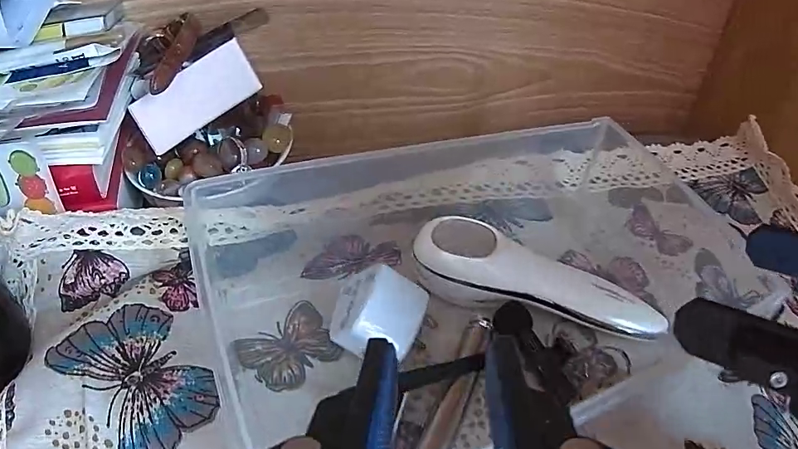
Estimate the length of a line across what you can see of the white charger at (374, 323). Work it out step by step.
True size ≈ 4.0 cm
Edges: (360, 356), (396, 272)
Size in the image = √((396 − 360)² + (356 − 272)²) = 91 px
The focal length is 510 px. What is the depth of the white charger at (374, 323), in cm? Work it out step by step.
Distance from the camera = focal length × true size ÷ size in the image = 510 × 4.0 ÷ 91 = 22.4 cm
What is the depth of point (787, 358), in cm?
10.8
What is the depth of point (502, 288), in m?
0.26
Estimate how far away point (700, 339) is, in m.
0.13
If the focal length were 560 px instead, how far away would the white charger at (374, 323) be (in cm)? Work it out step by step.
Distance from the camera = focal length × true size ÷ size in the image = 560 × 4.0 ÷ 91 = 24.6 cm
